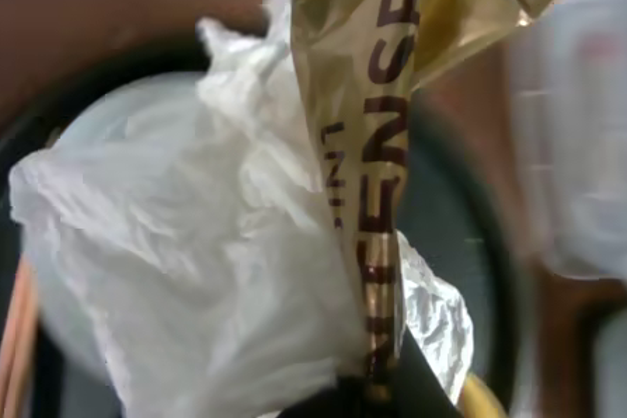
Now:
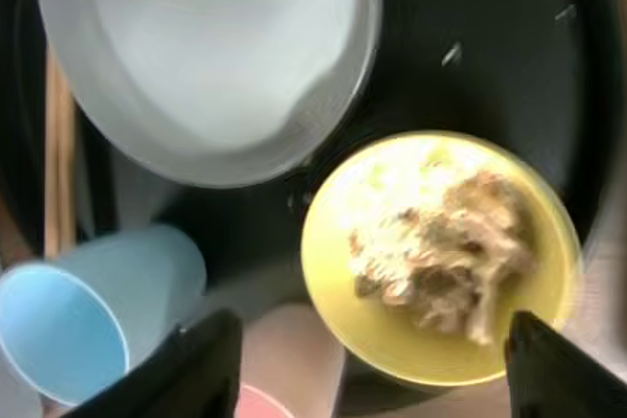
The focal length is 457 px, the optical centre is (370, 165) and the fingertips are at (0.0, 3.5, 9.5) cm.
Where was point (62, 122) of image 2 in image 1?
[20, 344]
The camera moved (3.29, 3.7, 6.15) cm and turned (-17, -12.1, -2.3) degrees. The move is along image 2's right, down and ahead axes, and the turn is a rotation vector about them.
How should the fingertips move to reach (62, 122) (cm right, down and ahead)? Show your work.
Match in image 1: (20, 344)
Lens distortion: small
Corrected for the turn = (20, 344) rotated by (17, 12.1, 2.3) degrees = (165, 178)
Parallax in x = 165 - 62 = 103 px
Pixels from centre = 165 - 370 = -205 px
Depth = (focal length × move right - pixels from centre × move ahead) / parallax = (457 × 3.29 - (-205) × 6.15) / 103 = (1503.53 - (-1260.75)) / 103 = 2764.28 / 103 = 26.8 cm
Right of the camera ≈ -18.3 cm
Down from the camera ≈ -2.5 cm
Offset = (right, down, depth) - fingertips = (-18.3, -2.5, 26.8) - (0.0, 3.5, 9.5) = (-18.3, -6.0, 17.3) cm
If I closed now, would that point be between the fingertips? no
